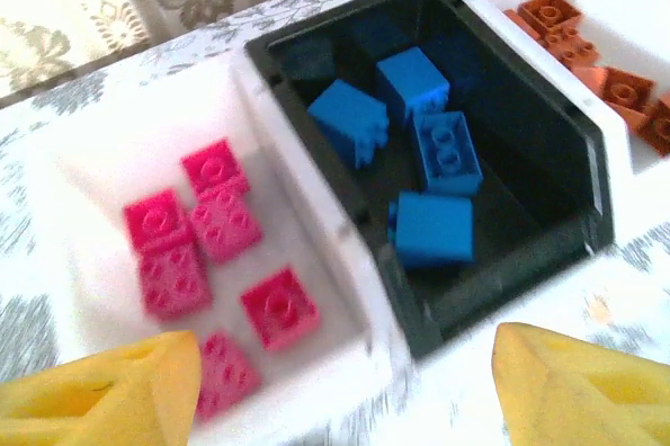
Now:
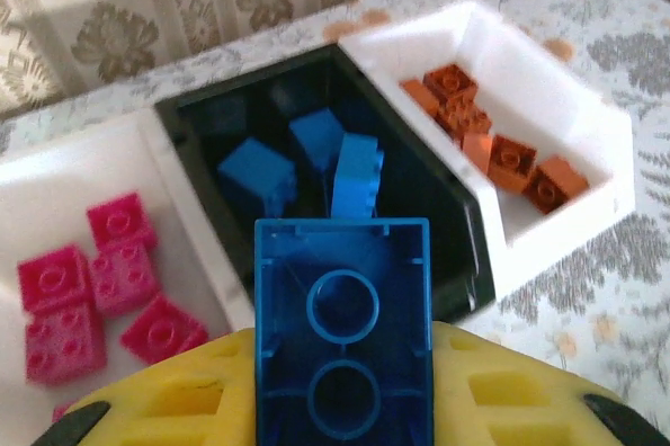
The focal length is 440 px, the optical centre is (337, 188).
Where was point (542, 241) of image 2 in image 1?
[666, 184]
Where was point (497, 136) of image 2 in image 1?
[607, 69]
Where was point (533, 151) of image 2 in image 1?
[651, 83]
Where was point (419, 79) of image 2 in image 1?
[514, 10]
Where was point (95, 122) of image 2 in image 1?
[180, 69]
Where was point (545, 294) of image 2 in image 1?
[661, 243]
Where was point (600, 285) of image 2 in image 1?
out of view
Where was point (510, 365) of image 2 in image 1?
on the gripper
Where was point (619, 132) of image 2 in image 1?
out of view
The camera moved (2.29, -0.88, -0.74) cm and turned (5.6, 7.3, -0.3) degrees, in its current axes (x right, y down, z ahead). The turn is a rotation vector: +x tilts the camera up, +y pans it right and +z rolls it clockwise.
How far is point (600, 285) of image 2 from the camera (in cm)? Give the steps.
In image 1: out of view, so can't triangulate
Depth ≈ 28.1 cm
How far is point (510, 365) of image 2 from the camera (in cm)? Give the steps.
In image 1: it moves with the camera, so can't triangulate
Depth ≈ 7.2 cm
